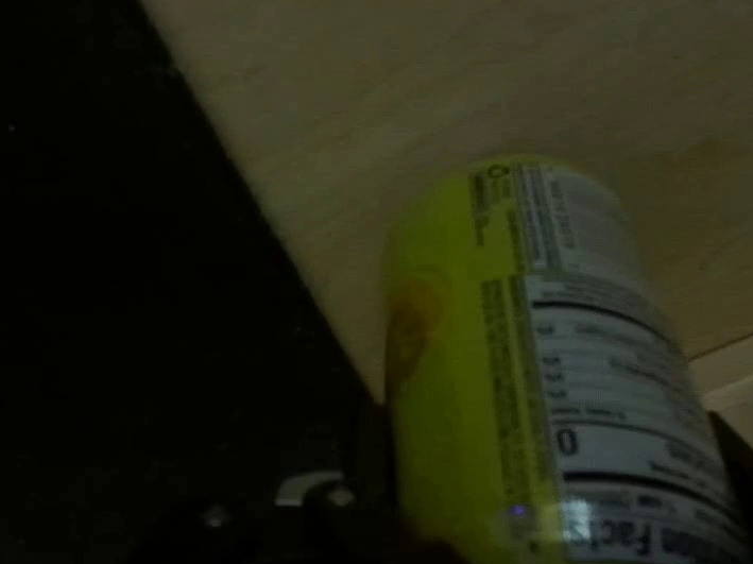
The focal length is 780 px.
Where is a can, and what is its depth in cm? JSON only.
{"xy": [562, 472], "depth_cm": 11.8}
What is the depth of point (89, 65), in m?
0.169
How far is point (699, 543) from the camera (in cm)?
11.7
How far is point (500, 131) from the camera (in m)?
0.197
